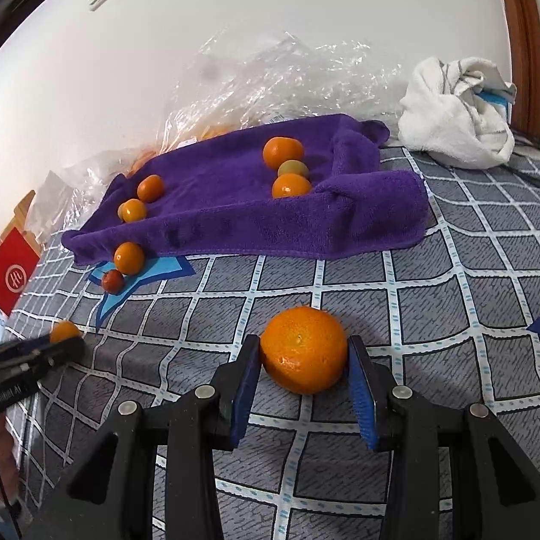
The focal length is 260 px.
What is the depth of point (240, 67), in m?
0.34
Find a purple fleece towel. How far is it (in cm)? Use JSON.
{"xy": [394, 201], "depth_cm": 14.4}
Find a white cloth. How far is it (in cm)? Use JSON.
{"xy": [448, 122], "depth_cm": 18.3}
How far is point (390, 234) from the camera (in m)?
0.16
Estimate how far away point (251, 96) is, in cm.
36.7
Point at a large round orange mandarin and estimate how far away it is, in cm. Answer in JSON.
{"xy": [303, 346], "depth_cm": 10.2}
